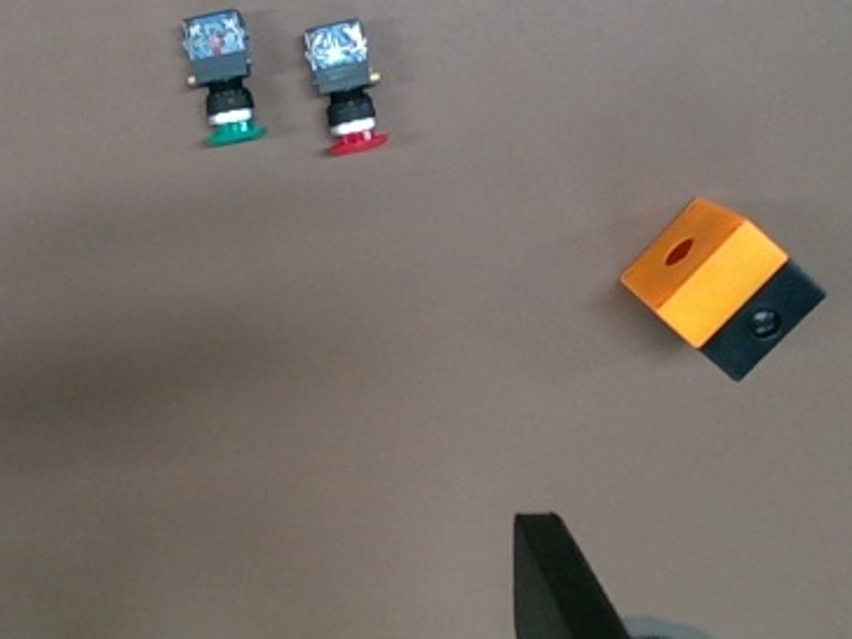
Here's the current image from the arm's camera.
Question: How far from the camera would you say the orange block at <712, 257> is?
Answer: In this image, the depth of the orange block at <712, 257> is roughly 19.8 inches.

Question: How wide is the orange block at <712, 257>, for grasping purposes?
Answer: The width across the orange block at <712, 257> works out to 2.8 inches.

